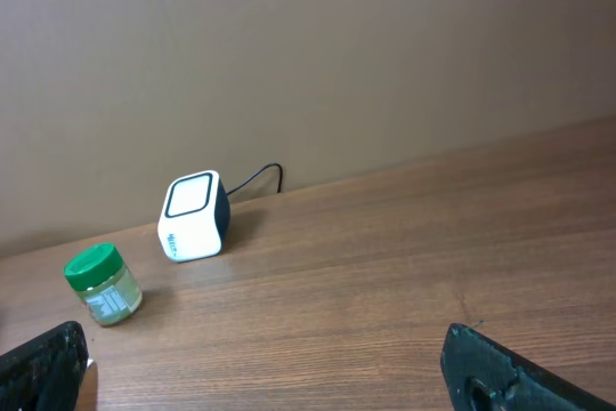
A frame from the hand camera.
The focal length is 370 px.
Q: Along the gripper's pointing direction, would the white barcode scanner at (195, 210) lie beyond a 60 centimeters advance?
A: nope
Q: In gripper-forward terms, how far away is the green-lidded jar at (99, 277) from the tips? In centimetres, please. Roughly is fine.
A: 28 centimeters
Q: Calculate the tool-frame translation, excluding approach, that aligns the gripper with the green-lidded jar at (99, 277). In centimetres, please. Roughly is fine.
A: 19 centimeters left, 18 centimeters down
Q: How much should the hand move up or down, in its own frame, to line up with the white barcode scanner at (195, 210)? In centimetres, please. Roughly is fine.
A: 15 centimeters down
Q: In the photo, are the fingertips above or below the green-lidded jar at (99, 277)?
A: below
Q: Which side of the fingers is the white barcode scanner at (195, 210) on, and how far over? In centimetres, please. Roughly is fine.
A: 10 centimeters left
